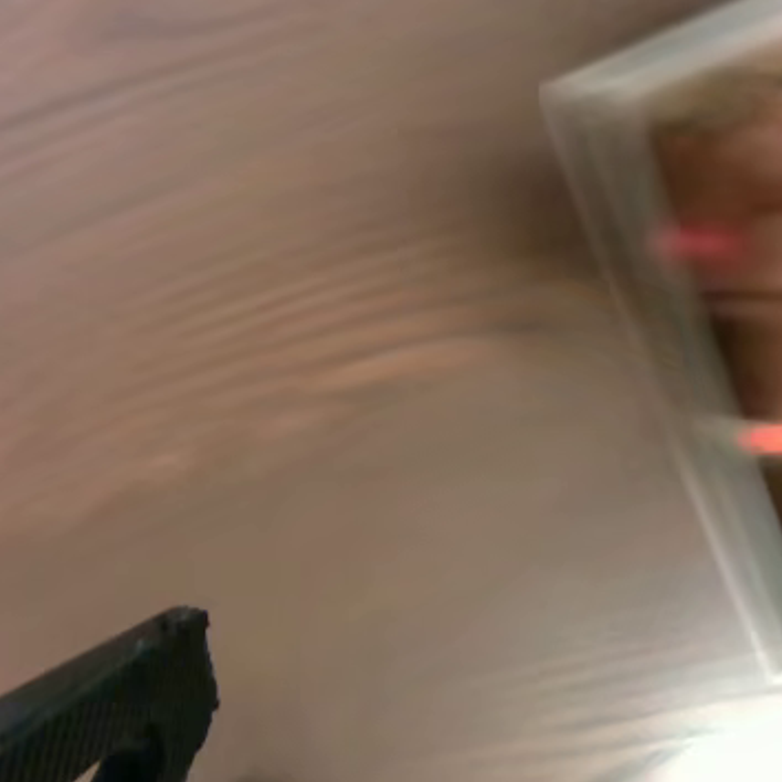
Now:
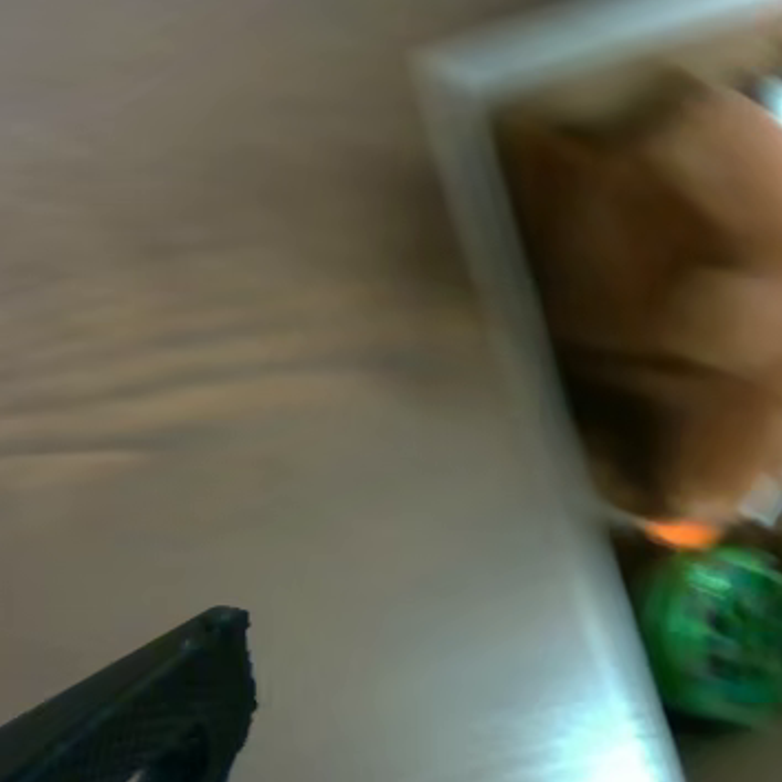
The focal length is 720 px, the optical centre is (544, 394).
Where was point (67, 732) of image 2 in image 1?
on the gripper
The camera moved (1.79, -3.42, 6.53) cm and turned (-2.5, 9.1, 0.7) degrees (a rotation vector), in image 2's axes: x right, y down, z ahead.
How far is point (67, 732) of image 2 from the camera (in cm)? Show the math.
Same point in image 1: it moves with the camera, so can't triangulate
Depth ~ 6.3 cm
